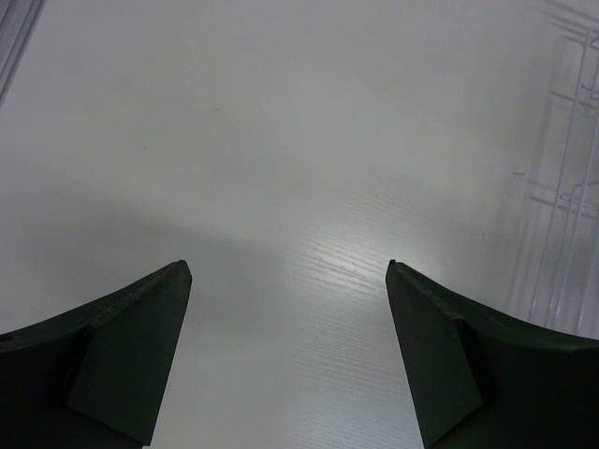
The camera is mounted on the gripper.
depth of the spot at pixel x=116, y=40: 31 centimetres.
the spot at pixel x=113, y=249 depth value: 29 centimetres.
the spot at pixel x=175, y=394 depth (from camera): 29 centimetres.
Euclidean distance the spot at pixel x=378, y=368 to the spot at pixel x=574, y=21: 39 centimetres.
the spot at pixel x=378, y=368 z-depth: 32 centimetres.
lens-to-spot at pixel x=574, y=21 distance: 37 centimetres.
